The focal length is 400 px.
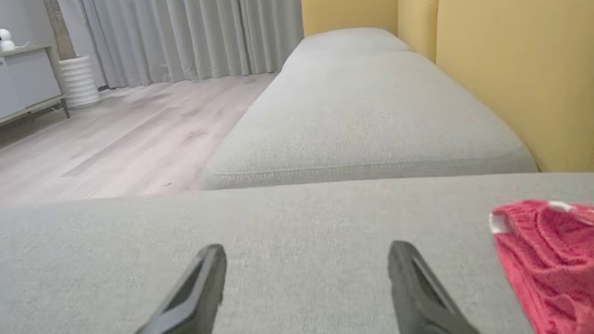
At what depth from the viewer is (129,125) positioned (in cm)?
255.4

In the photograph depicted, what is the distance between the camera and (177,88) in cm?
367.7

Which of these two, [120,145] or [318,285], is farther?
[120,145]

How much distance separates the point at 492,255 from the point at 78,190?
1.664 meters

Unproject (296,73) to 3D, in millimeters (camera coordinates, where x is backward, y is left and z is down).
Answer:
(-1324, 2, -291)

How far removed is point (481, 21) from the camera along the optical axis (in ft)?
3.263

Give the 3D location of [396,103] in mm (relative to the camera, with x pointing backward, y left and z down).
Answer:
(-814, -195, -122)

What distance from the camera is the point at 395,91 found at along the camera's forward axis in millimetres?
913

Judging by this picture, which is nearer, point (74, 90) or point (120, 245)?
point (120, 245)

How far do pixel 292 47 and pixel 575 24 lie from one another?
10.939 ft

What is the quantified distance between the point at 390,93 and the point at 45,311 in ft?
2.480

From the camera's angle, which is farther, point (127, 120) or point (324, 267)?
point (127, 120)

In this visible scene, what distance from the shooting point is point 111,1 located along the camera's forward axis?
149.97 inches

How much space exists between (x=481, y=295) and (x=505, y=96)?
0.652 meters

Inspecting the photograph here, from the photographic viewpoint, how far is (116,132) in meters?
2.429

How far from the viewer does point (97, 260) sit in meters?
0.352

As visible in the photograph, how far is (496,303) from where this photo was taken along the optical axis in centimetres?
25.2

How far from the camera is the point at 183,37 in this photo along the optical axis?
3.852m

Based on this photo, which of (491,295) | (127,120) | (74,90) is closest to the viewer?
(491,295)

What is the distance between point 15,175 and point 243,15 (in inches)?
95.56

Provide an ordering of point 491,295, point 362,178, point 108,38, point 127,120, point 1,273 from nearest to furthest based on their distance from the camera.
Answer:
point 491,295 → point 1,273 → point 362,178 → point 127,120 → point 108,38

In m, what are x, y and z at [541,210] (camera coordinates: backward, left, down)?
(-0.285, -0.176, 0.031)

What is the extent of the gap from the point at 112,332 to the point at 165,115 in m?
2.539
